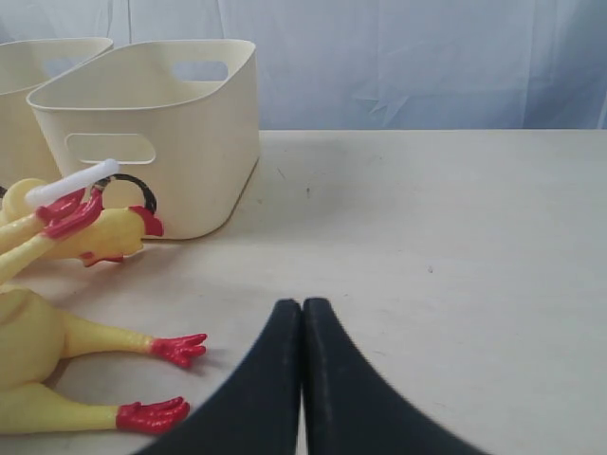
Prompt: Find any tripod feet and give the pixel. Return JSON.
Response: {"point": null}

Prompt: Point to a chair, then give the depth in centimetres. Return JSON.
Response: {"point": null, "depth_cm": null}

